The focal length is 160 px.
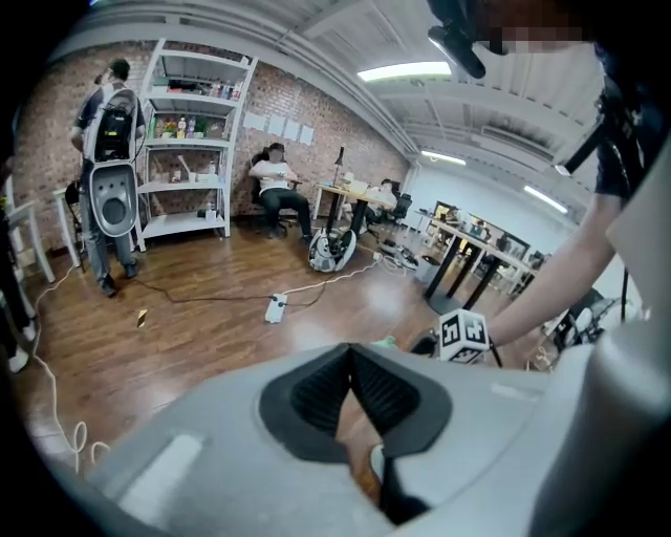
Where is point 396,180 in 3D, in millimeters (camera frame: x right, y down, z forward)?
(1795, -2758, 4580)

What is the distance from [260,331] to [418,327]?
1.072 meters

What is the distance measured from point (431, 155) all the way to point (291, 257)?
451.3 cm

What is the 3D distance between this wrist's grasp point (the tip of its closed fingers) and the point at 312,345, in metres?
0.776

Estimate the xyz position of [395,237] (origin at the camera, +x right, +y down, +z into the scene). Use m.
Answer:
(1.242, -0.660, 3.450)

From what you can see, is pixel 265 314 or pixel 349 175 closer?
pixel 265 314

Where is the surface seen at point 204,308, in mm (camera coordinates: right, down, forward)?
(-784, 244, 736)

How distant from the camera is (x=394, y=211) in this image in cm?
459.5

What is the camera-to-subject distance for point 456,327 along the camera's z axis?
0.749 feet

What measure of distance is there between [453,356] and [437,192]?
5.691m

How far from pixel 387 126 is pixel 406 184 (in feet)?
8.228

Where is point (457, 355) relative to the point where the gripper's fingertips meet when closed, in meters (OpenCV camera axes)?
(0.188, 0.095, 0.100)

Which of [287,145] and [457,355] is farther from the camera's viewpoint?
[287,145]

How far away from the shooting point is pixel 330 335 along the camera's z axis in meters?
0.868

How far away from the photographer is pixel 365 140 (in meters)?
2.870

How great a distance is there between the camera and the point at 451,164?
3.586m

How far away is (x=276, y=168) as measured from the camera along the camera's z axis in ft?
5.603

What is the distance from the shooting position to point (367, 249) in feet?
7.435

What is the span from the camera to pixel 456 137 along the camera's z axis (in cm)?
229.2

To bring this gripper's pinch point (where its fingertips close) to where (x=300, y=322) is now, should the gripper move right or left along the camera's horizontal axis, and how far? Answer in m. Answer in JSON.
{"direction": "left", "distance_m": 0.246}

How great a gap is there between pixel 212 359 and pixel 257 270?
2.524ft

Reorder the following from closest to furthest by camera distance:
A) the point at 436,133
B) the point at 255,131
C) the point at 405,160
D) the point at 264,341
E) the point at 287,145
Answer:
the point at 264,341, the point at 255,131, the point at 287,145, the point at 436,133, the point at 405,160

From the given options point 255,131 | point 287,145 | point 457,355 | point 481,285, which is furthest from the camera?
point 287,145

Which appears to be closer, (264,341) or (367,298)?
(264,341)

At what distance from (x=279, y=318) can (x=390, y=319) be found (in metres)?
0.765

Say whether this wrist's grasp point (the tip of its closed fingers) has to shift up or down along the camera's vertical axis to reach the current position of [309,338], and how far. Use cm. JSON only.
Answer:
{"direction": "down", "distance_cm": 33.8}

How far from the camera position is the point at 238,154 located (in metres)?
1.543
